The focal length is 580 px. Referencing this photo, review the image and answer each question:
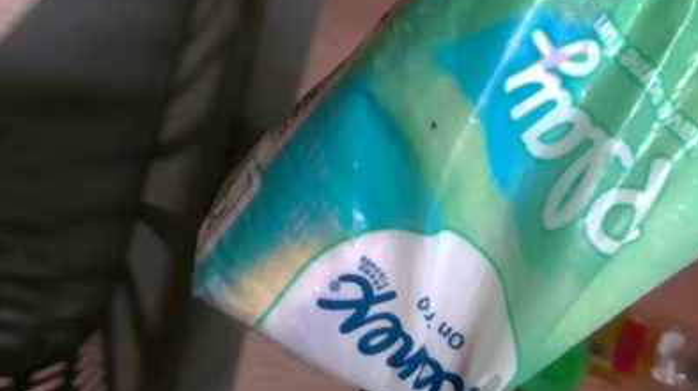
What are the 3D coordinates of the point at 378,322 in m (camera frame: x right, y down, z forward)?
(0.004, 0.016, 0.074)

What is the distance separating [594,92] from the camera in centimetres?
6.9

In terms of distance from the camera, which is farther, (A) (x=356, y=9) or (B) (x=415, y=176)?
(A) (x=356, y=9)

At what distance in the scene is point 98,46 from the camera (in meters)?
0.377

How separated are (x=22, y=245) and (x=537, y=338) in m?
0.364

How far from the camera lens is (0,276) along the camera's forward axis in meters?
0.364

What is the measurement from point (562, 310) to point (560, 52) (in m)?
0.034

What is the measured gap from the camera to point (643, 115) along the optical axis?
6.9 centimetres

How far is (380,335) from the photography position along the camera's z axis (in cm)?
7.5

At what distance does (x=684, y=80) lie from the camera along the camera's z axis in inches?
2.70

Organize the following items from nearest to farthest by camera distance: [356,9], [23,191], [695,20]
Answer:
[695,20] < [23,191] < [356,9]

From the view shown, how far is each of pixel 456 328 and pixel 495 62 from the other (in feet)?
0.112

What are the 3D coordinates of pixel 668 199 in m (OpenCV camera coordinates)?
(0.042, 0.001, 0.072)

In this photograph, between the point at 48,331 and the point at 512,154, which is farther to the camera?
the point at 48,331

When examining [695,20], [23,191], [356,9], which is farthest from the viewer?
[356,9]

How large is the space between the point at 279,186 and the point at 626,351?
442 millimetres

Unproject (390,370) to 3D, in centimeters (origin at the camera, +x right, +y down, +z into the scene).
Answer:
(0.6, 2.3, 7.5)

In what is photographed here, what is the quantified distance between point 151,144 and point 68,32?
0.081m

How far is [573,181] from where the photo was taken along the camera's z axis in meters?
0.071

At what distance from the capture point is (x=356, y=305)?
74 mm

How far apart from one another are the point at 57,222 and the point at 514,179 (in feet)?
1.176

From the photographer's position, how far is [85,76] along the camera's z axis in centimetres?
37.5

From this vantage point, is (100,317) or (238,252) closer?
(238,252)
